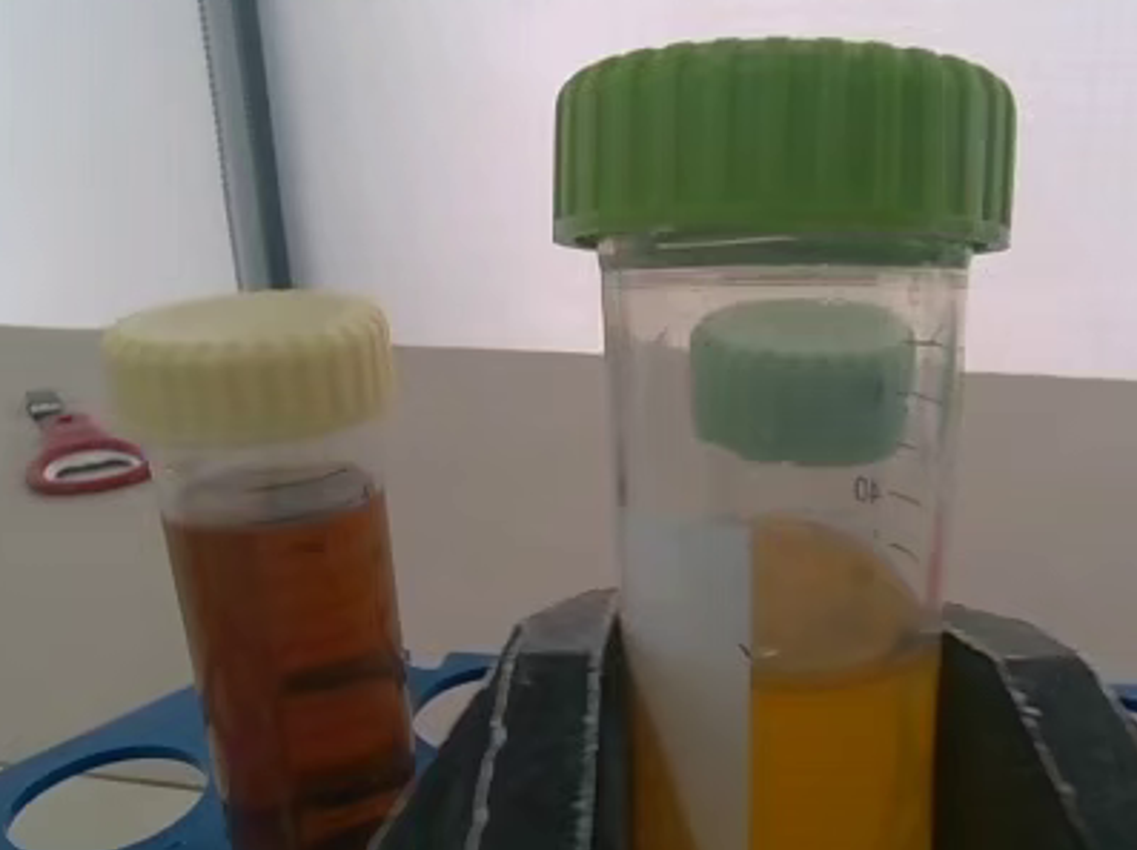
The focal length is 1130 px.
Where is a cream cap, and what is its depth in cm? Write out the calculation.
Pixel: (253, 364)
Edges: (108, 388), (390, 350)
Size in pixels = √((390 − 108)² + (388 − 350)²) = 285 px
Actual size ≈ 3.2 cm
Depth = focal length × actual size ÷ size in pixels = 1130 × 3.2 ÷ 285 = 12.7 cm
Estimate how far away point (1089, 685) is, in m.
0.075
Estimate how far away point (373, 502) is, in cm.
14.3
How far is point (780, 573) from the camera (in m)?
0.076
